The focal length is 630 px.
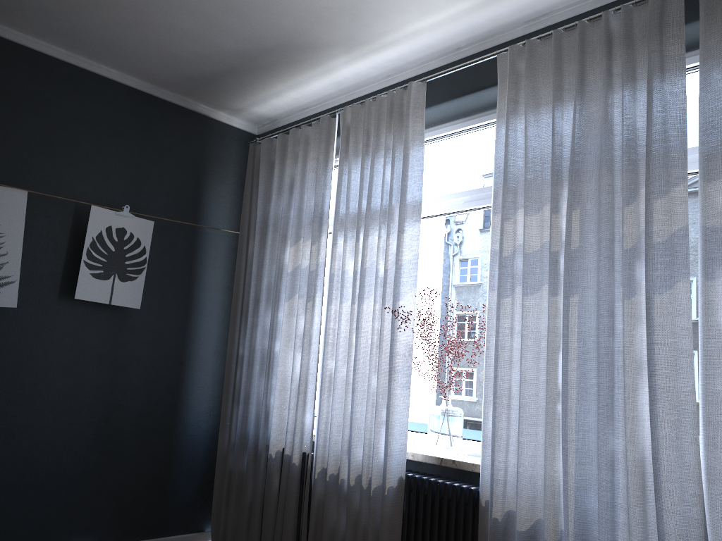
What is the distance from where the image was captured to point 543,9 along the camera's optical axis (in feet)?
9.86

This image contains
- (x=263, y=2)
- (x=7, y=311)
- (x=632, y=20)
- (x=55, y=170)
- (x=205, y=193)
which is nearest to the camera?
(x=632, y=20)

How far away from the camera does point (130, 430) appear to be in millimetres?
3926

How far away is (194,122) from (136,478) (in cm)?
241

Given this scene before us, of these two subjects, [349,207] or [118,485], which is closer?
[349,207]

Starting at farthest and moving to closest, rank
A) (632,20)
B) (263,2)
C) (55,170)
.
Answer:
1. (55,170)
2. (263,2)
3. (632,20)

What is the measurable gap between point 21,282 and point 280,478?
186 centimetres

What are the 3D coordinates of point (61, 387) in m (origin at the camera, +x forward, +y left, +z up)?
(3.65, 1.75, -0.63)

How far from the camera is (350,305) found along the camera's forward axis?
11.4 feet

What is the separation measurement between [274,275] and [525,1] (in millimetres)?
2166

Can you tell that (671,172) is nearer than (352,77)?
Yes

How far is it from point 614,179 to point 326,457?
204cm

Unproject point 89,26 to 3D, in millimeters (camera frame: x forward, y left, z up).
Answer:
(3452, 1497, 1404)

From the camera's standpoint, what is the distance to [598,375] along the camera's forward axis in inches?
93.2

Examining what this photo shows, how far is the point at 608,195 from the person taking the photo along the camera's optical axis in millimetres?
2454

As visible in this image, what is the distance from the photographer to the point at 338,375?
3401 mm

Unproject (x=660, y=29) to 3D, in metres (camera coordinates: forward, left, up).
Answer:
(2.42, -1.16, 0.97)

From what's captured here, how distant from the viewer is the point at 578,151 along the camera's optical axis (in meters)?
2.59

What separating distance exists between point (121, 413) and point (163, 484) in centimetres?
56

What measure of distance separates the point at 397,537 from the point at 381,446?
43cm

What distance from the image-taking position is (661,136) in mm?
2357

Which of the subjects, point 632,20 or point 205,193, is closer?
point 632,20

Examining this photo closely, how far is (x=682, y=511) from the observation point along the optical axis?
6.86 ft
